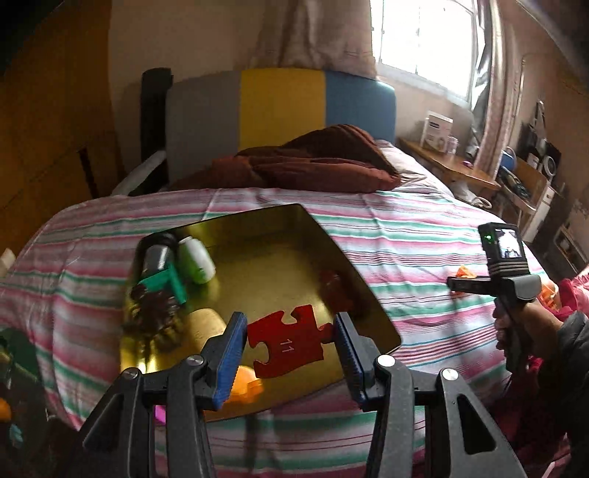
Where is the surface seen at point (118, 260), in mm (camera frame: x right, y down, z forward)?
(-322, 7, 337)

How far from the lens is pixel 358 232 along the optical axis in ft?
1.376

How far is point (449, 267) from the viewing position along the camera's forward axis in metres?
0.364

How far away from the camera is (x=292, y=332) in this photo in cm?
11.2

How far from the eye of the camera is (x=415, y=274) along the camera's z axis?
343 mm

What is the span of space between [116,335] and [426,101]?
178.2 cm

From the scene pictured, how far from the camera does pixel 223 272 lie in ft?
1.070

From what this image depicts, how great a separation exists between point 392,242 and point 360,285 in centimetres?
20.2

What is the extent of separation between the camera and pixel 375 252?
1.242 feet

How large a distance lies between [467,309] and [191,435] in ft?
1.339

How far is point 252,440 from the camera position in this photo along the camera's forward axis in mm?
166

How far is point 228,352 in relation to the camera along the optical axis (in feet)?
0.271

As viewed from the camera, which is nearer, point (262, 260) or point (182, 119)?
point (262, 260)

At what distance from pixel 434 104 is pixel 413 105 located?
0.616 feet

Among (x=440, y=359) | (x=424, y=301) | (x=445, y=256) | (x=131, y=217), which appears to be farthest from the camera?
(x=131, y=217)

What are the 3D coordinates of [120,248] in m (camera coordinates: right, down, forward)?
(-0.339, -0.018, 0.361)

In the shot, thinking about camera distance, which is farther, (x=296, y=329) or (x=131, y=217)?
(x=131, y=217)
